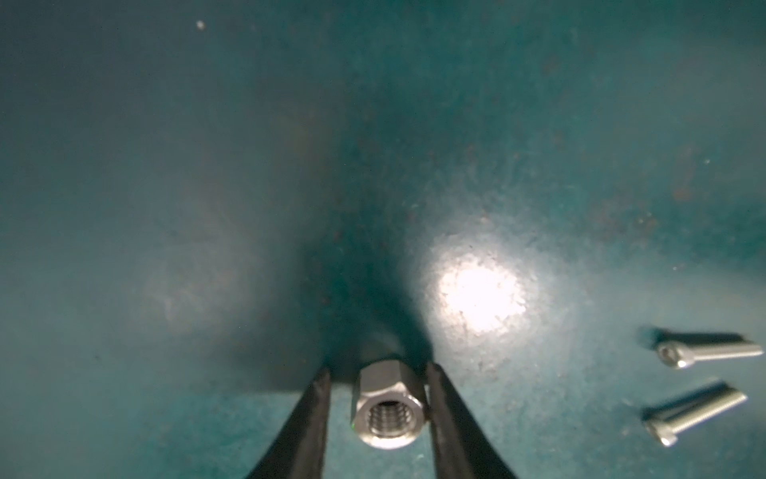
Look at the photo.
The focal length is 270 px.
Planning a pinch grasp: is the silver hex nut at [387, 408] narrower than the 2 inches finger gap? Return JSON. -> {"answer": true}
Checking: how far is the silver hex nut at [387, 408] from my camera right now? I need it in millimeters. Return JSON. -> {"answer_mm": 92}
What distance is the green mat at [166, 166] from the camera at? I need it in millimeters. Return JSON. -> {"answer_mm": 73}
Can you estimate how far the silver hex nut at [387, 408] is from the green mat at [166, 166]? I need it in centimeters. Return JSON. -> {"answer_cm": 9.7}
